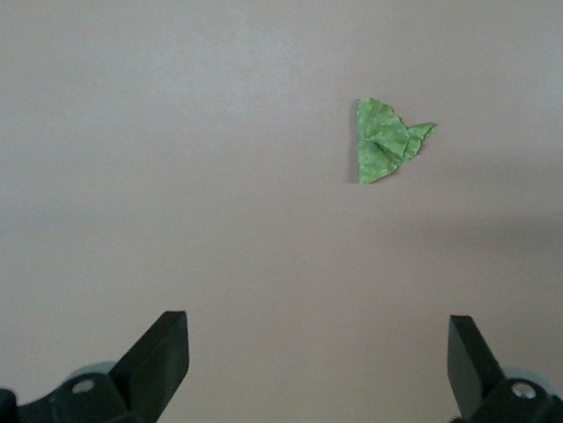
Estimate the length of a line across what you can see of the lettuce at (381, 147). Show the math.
Physical size ≈ 10.3 cm
Endpoints: (366, 184), (396, 113)
Size in pixels = √((396 - 366)² + (184 - 113)²) = 77 px
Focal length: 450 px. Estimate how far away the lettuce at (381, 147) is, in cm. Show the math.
Distance = focal length · physical size / size in pixels = 450 · 10.3 / 77 = 60.2 cm
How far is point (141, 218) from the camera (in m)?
0.637
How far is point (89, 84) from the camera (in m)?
0.620
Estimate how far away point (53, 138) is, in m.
0.632
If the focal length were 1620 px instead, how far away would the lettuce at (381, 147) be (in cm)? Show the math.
Distance = focal length · physical size / size in pixels = 1620 · 10.3 / 77 = 216.7 cm
